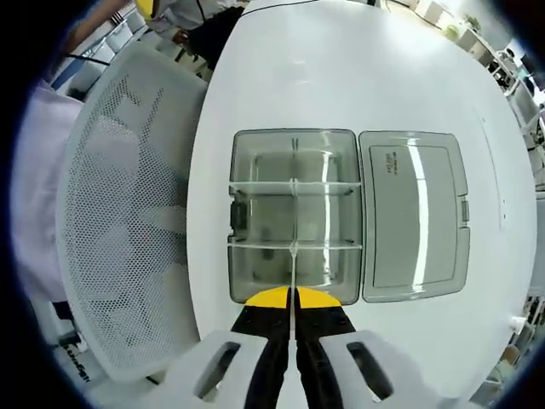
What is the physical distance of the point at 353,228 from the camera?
14.4 cm

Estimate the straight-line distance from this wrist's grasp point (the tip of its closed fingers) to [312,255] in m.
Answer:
0.06

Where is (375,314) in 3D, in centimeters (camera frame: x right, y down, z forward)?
(11.1, 13.3, 17.3)

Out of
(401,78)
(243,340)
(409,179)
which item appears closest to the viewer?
(243,340)

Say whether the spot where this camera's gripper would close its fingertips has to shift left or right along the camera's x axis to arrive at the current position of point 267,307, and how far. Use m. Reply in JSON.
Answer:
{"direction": "left", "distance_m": 0.021}

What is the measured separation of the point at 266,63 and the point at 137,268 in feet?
1.14

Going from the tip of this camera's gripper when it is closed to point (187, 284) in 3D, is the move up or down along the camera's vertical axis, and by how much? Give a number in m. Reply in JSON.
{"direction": "down", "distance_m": 0.049}

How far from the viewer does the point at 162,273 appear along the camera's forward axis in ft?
0.60

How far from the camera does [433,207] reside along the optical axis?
127mm

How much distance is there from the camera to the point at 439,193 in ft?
0.41

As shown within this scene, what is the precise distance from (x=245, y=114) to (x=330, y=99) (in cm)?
11.6

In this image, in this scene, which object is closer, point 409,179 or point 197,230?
point 409,179

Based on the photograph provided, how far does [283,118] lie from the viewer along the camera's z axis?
20.5 cm

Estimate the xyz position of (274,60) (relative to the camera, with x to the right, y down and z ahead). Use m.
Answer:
(-0.019, -0.238, 0.219)

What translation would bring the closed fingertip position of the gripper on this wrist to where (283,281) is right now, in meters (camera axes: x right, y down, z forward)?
(-0.014, 0.025, 0.057)

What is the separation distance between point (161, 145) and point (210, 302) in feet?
0.72

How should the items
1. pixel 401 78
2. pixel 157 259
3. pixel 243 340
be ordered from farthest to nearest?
pixel 401 78 > pixel 157 259 > pixel 243 340

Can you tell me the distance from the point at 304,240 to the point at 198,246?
4.94 inches

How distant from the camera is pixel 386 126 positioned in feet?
0.65

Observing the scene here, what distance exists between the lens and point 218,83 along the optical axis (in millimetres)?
220

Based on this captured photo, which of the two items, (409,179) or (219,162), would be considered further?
(219,162)

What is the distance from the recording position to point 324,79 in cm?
20.9

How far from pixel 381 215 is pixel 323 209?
6.5cm

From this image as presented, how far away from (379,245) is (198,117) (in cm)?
29.5

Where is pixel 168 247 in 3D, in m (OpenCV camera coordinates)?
(-0.157, 0.053, 0.197)

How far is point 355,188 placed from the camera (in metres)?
0.15
